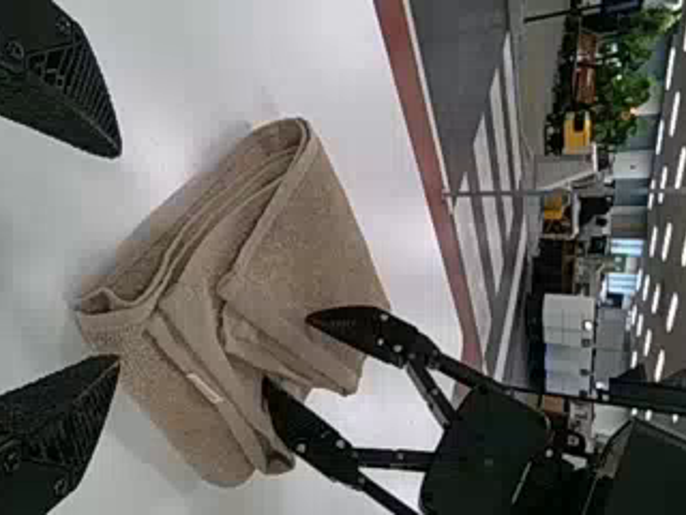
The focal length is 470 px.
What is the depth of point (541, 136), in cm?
808.2
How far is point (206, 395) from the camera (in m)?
0.30
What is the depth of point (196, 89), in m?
0.31
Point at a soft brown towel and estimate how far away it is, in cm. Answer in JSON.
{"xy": [247, 258], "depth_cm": 30.1}
